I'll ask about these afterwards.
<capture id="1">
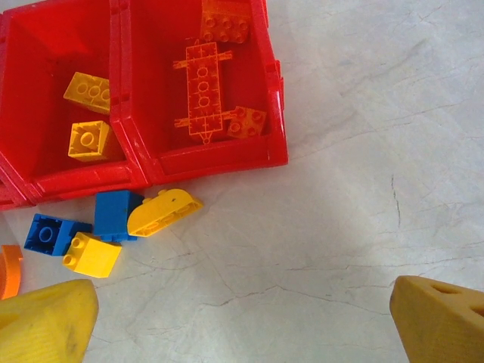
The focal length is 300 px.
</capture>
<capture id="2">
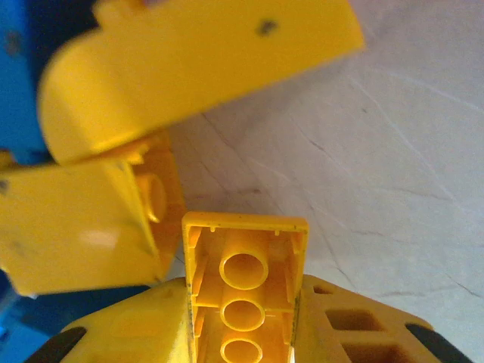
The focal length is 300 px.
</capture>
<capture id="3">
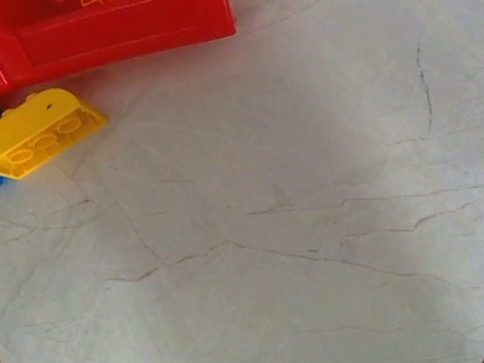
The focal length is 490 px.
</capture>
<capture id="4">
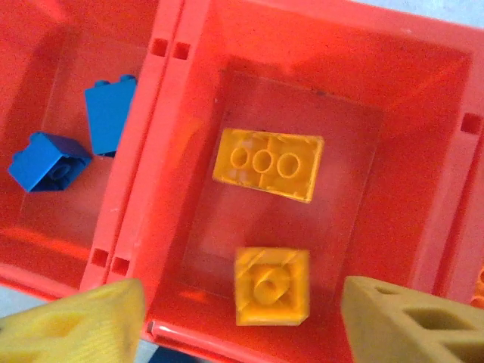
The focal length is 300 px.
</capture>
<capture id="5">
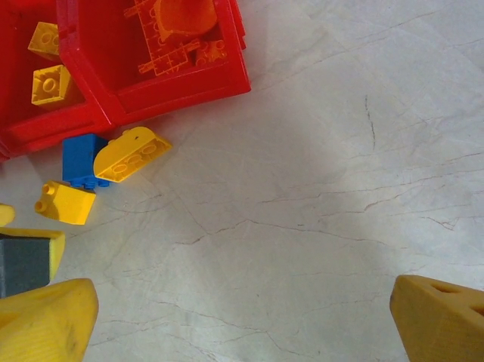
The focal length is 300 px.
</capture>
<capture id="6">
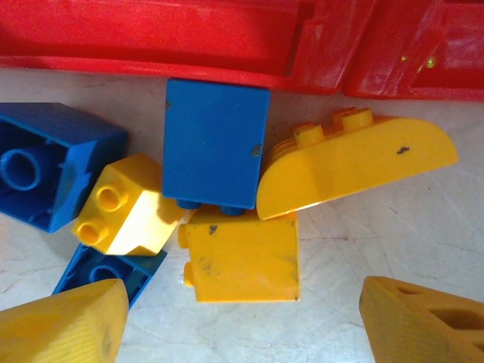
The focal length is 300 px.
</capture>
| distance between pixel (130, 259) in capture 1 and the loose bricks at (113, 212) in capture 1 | 5.2 cm |
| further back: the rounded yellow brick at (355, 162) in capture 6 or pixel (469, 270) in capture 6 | pixel (469, 270) in capture 6 |
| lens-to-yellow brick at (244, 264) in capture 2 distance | 8.2 cm |
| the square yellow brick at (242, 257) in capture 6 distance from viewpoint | 10.4 cm |
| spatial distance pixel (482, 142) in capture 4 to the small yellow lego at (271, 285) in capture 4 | 10.5 cm |
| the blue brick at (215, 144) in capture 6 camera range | 9.4 cm |
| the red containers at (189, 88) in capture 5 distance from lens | 23.2 cm |
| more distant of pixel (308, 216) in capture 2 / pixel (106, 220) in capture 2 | pixel (308, 216) in capture 2 |
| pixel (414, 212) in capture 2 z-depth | 9.6 cm |
